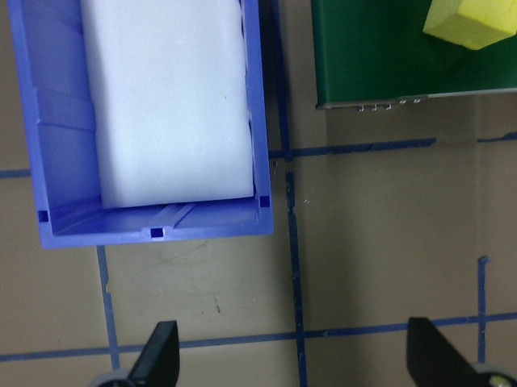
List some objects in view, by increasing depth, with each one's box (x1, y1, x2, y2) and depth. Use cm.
yellow foam cube: [423, 0, 517, 50], 33.7 cm
blue plastic bin: [8, 0, 273, 248], 34.7 cm
white foam block: [81, 0, 254, 208], 41.5 cm

